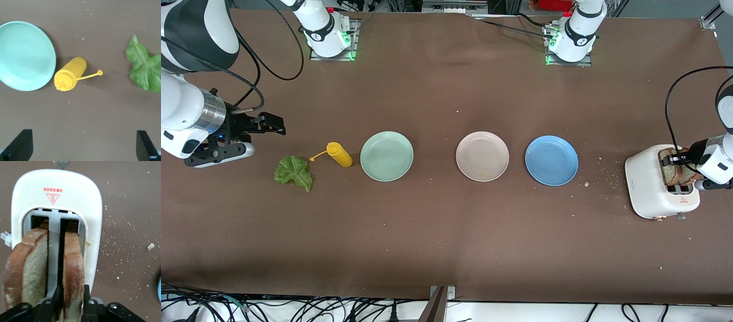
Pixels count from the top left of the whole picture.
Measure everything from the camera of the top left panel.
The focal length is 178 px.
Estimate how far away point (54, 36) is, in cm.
49.4
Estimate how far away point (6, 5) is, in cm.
48.4
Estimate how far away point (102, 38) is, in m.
0.48
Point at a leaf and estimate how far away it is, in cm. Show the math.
Position in the image: (152, 69)
Opposite edges: (135, 84), (154, 55)
Apparent span = sqrt((154 - 135)**2 + (84 - 55)**2) = 35 px
True span ~ 9.4 cm
Depth = focal length * true span / apparent span = 178 * 9.4 / 35 = 47.8 cm
